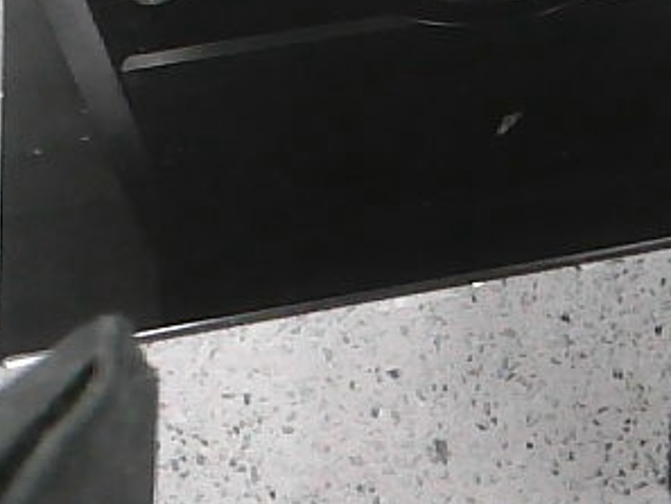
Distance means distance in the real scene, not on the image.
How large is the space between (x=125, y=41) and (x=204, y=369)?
0.112 metres

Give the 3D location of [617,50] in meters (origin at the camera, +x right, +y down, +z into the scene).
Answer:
(0.085, -0.061, 0.326)

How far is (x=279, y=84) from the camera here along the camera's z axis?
33.1cm

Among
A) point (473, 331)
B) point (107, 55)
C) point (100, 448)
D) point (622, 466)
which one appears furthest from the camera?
point (107, 55)

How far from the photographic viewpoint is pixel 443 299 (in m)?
0.295

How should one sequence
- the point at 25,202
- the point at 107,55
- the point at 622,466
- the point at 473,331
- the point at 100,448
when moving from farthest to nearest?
the point at 107,55
the point at 25,202
the point at 473,331
the point at 622,466
the point at 100,448

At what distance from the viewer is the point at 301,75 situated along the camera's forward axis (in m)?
0.332

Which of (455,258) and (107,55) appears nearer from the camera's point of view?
(455,258)

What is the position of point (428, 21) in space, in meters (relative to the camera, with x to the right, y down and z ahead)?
(0.028, -0.071, 0.338)

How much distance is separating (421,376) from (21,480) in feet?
0.672

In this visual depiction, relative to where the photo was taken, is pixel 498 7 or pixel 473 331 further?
pixel 498 7

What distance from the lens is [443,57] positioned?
0.331 m

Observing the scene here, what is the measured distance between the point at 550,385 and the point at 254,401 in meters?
0.075

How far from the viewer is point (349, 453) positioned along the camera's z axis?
0.279 m

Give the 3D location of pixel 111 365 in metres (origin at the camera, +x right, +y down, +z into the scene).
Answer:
(-0.020, 0.010, 0.104)

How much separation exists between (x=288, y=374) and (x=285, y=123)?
0.252 ft

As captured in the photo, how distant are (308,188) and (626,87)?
99 mm

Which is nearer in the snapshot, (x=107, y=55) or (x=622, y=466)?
(x=622, y=466)

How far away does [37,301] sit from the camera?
0.998 ft

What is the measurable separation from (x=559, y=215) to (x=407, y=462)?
7.9 centimetres

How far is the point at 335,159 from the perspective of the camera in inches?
12.47

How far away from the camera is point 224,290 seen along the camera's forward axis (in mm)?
301

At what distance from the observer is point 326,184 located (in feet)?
1.027
